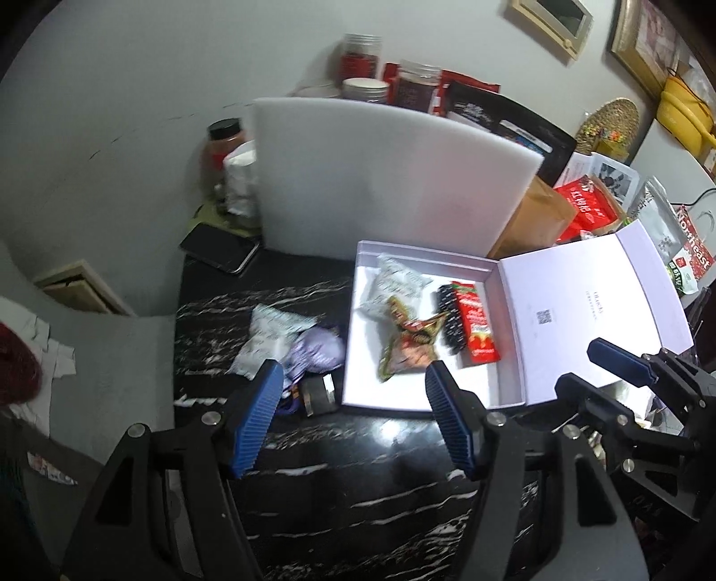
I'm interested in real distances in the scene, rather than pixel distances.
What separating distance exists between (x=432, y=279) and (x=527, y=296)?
146 millimetres

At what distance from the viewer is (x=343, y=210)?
14.11 inches

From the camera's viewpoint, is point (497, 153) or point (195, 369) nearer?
point (497, 153)

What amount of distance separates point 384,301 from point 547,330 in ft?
0.744

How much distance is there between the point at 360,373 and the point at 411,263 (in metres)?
0.181

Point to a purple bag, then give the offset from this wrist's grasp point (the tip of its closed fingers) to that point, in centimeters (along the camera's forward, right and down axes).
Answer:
(316,351), offset (16.7, -4.2, 3.5)

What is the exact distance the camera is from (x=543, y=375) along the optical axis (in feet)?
0.892

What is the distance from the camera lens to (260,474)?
10.11 inches

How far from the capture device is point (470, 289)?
40.8 cm

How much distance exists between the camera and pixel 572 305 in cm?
29.0

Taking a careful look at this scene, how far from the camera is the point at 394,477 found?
10.61 inches

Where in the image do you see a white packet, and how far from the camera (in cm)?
(394, 281), 36.2 cm

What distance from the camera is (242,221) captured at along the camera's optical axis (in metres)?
0.434

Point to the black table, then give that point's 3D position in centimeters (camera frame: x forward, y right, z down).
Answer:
[358,483], at (26.3, 0.5, 22.8)

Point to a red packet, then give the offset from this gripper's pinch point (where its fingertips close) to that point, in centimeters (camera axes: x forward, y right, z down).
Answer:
(477, 326), offset (23.2, 17.5, 2.0)

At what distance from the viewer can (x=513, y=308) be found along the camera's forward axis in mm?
341

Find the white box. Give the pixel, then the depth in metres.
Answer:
[416,393], 0.328 metres

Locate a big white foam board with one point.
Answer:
(385,178)

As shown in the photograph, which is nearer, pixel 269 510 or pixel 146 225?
pixel 269 510

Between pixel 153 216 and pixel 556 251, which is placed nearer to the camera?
pixel 556 251

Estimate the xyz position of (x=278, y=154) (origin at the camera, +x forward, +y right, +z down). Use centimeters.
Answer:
(30.3, -9.5, -16.5)

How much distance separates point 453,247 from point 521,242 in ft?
0.381

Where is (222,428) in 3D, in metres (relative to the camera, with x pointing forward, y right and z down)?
(0.068, -0.040, 0.042)
